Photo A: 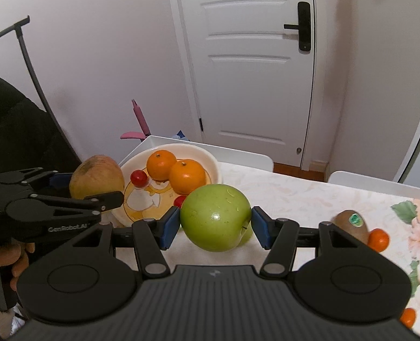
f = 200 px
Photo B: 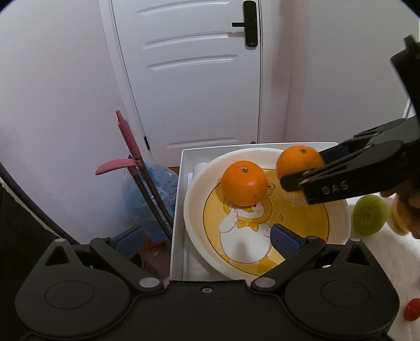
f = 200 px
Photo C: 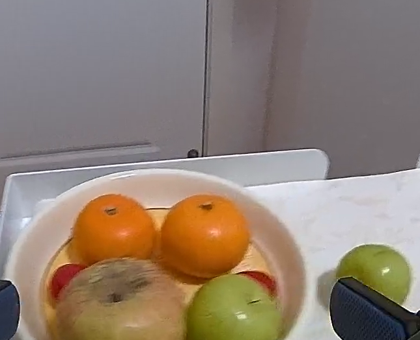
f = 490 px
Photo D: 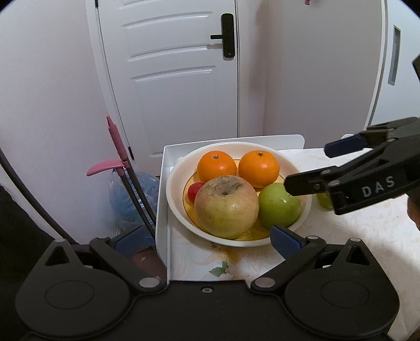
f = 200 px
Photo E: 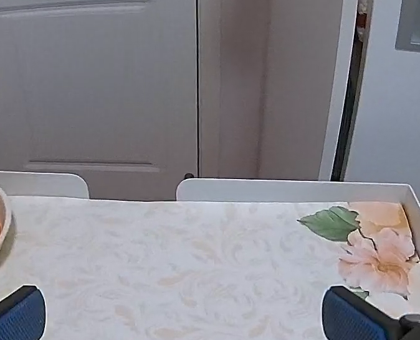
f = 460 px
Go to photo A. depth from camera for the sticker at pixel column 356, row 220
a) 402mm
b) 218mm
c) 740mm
b) 218mm

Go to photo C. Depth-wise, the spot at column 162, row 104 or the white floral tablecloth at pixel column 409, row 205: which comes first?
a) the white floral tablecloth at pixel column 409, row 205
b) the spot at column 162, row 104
a) the white floral tablecloth at pixel column 409, row 205

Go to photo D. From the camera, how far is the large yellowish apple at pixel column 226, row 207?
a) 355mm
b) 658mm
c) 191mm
c) 191mm

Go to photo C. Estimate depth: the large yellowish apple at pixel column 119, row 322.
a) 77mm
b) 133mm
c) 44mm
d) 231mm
d) 231mm

